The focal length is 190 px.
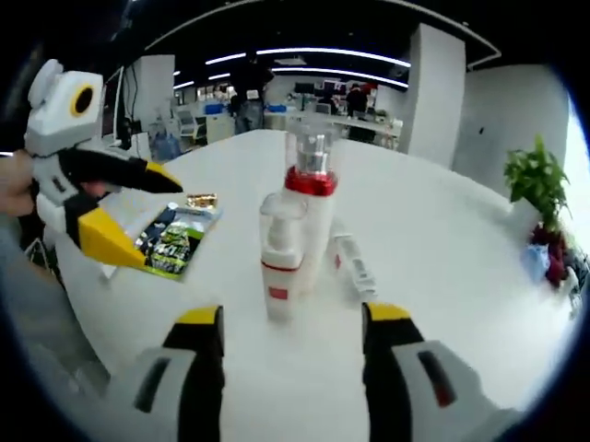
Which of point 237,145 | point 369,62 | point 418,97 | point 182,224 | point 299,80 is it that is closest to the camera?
point 182,224

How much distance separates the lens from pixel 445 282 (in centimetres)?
20.5

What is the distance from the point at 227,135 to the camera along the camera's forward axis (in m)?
2.565

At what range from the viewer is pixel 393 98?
423.6 cm

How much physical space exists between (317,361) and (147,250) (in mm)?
264

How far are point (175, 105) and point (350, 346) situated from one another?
433.8 centimetres

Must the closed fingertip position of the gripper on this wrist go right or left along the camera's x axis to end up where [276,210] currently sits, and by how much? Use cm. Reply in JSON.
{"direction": "left", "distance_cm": 2.2}

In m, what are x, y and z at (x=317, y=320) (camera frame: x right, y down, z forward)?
(0.024, 0.100, 0.173)

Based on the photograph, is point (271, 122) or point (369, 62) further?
point (369, 62)

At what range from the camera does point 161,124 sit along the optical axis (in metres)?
2.949

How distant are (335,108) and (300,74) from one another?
2153mm

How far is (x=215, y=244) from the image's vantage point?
10.01 inches

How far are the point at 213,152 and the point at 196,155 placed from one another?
0.064 meters

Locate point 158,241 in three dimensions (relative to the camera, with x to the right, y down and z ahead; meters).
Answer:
(-0.204, 0.033, 0.240)

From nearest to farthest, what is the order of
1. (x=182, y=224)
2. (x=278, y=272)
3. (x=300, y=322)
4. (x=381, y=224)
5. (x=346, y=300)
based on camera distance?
1. (x=278, y=272)
2. (x=300, y=322)
3. (x=346, y=300)
4. (x=182, y=224)
5. (x=381, y=224)

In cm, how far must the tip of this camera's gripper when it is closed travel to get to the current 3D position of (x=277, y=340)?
6.7

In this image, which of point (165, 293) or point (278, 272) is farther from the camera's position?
point (165, 293)

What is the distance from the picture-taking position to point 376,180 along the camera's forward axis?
0.492m

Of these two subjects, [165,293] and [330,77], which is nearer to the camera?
[165,293]

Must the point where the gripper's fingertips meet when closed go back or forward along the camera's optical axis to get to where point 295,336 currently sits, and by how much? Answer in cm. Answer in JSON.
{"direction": "forward", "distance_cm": 3.0}

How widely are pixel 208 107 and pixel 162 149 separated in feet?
3.957

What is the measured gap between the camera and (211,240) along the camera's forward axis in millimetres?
259

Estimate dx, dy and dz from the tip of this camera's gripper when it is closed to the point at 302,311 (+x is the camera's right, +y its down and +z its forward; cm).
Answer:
(-0.1, 3.8, 5.3)

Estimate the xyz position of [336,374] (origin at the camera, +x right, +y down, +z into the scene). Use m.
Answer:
(0.038, 0.134, 0.125)

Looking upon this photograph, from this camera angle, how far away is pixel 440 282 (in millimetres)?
206

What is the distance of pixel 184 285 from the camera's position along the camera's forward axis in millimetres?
191

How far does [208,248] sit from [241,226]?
63mm
